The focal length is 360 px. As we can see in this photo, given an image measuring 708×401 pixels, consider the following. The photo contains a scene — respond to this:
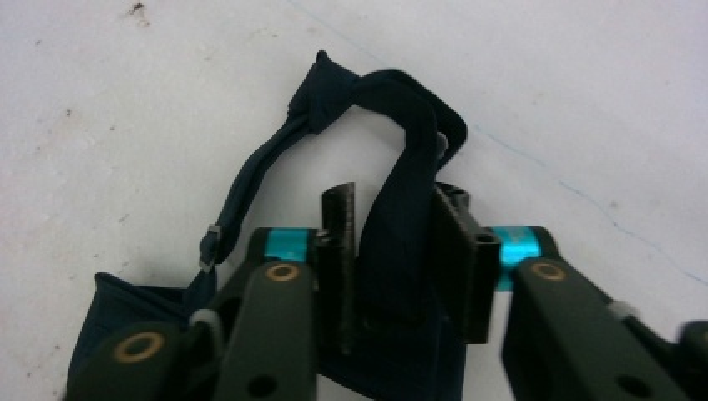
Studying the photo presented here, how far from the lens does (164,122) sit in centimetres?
13.4

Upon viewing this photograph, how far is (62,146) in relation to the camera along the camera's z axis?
13.6 centimetres

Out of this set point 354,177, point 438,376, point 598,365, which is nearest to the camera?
point 598,365

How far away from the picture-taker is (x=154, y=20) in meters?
0.143

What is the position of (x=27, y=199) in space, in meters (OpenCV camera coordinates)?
(-0.121, 0.000, 0.134)

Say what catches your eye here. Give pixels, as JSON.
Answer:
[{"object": "dark bow tie", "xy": [408, 177]}]

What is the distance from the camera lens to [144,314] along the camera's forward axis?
9.5cm

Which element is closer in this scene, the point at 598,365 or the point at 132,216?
the point at 598,365

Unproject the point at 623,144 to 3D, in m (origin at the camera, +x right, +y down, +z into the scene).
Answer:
(0.086, -0.018, 0.115)

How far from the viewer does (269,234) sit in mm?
84

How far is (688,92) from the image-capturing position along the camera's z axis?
0.380 feet

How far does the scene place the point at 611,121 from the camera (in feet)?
0.382

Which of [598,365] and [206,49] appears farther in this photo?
[206,49]

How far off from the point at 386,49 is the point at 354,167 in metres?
0.045

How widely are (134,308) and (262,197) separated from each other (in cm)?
4.9

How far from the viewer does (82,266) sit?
0.414 ft

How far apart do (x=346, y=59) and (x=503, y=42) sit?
0.055 meters
